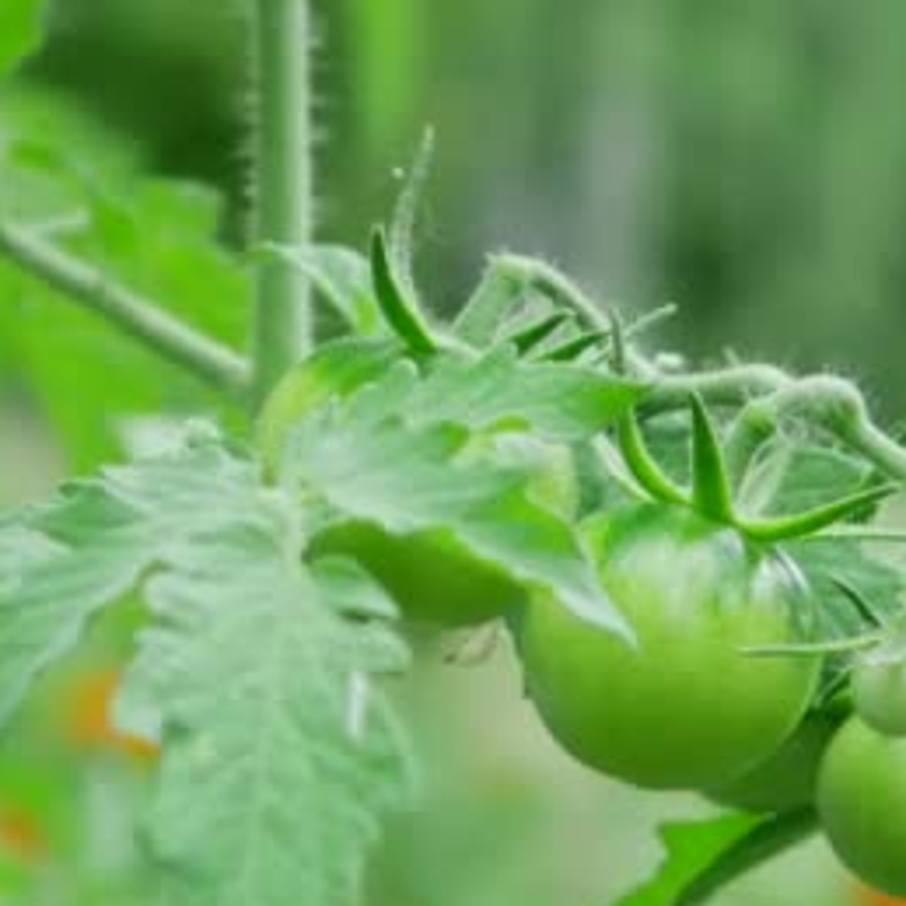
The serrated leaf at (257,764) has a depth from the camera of 63.0 cm.
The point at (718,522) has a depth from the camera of 72.2 cm.
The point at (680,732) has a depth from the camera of 71.6 cm.
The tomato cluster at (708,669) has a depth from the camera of 71.4 cm.
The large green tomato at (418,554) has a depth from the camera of 71.6 cm.
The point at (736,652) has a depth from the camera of 71.4 cm.
